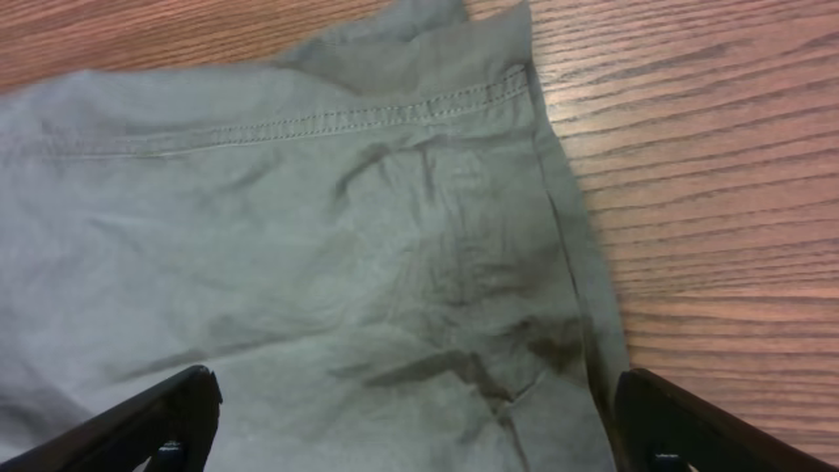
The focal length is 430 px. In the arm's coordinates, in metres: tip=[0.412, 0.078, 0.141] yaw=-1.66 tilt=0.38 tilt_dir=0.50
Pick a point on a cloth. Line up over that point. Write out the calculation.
Cloth: pixel (292, 218)
Spot straight below the gripper: (473, 271)
Error right in the image ~ -0.108 m
Error up in the image ~ 0.026 m
Image right, in the arm's axes = (cos(yaw), sin(yaw)) = (cos(-1.66), sin(-1.66)) = (-0.089, -0.996)
Image up, in the arm's axes = (-sin(yaw), cos(yaw)) = (0.996, -0.089)
Move = error right * image right + error up * image up = -0.108 * (-0.089, -0.996) + 0.026 * (0.996, -0.089) = (0.036, 0.105) m
Goal = tip + move = (0.412, 0.078) + (0.036, 0.105) = (0.448, 0.183) m
Distance to move = sqrt(0.036**2 + 0.105**2) = 0.111 m
Lined up already (within 0.02 m)? 0.111 >= 0.02, so no
